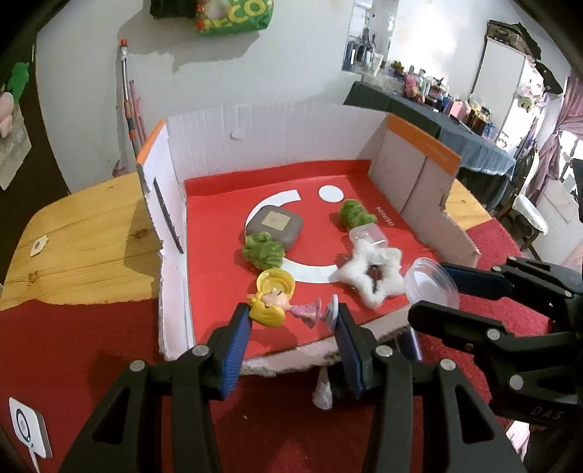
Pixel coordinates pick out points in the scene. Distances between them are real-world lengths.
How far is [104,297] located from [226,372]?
19.0cm

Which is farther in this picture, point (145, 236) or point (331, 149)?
point (331, 149)

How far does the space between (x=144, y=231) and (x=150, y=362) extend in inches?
6.10

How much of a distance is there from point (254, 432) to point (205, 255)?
6.25 inches

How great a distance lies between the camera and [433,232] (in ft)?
0.73

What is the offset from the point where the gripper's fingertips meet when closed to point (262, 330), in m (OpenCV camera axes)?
(-0.022, 0.024, 0.029)

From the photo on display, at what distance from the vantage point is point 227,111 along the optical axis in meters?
0.19

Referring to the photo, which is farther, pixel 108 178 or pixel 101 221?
pixel 108 178

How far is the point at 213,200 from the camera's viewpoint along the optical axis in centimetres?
24.9

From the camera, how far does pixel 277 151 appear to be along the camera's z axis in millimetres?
247

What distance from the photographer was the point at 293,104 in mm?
210

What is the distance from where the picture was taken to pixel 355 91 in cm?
99.3

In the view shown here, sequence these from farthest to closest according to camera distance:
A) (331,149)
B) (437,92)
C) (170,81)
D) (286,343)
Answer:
1. (437,92)
2. (170,81)
3. (331,149)
4. (286,343)

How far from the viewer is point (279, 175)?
0.885 ft

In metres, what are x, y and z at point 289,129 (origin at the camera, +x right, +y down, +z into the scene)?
(-0.004, -0.142, 0.231)

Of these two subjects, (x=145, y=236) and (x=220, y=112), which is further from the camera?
(x=145, y=236)

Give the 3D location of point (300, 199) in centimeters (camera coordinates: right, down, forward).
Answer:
(0.9, -6.4, 26.5)

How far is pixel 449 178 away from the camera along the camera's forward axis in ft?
0.60

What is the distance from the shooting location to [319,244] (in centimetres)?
22.3

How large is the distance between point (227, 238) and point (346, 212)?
127mm

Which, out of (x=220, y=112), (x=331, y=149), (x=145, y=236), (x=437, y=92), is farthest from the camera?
(x=437, y=92)

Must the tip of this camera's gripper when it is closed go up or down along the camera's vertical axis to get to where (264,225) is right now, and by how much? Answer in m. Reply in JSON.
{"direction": "up", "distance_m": 0.060}

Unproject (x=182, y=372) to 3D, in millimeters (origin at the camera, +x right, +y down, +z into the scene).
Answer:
(-38, 41, 62)

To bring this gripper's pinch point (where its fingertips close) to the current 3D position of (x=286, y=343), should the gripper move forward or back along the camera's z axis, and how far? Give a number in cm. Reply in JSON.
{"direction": "forward", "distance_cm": 2.3}

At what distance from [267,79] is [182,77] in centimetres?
43.3

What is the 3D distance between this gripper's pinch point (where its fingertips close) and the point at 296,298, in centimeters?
4.9

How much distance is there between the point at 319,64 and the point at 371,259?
1218 millimetres
